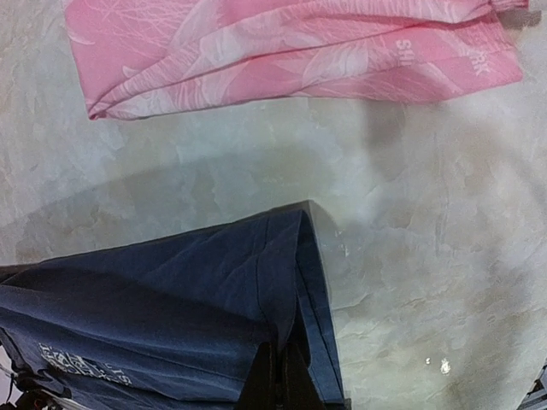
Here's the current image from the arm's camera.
From where the picture was taken, pixel x=158, y=163 is about 16.2 centimeters away.
From where the picture was taken, pixel x=486, y=292 is about 15.9 centimeters away.
From where the picture was taken, pixel x=419, y=96 is about 11.7 centimeters away.
From where the picture was taken, pixel x=244, y=28 is about 11.0 centimeters away.
From where the picture was taken, pixel x=356, y=236 is about 15.9 centimeters away.
From where the picture was taken, pixel x=428, y=45 is about 10.5 centimeters away.
